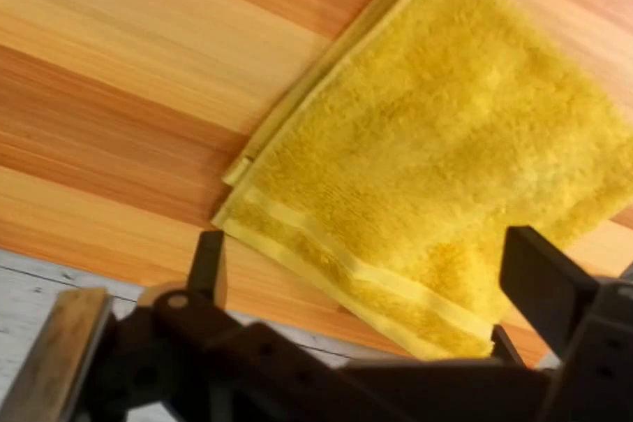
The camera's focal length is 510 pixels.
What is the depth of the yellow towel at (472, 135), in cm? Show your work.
Physical size ≈ 17.3 cm
Edges: (327, 294), (555, 46)
Size in pixels = √((555 - 327)² + (294 - 46)²) = 337 px
Distance from the camera = focal length · physical size / size in pixels = 510 · 17.3 / 337 = 26.2 cm
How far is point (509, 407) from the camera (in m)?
0.084
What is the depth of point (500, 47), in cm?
24.1
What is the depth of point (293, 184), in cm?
26.5
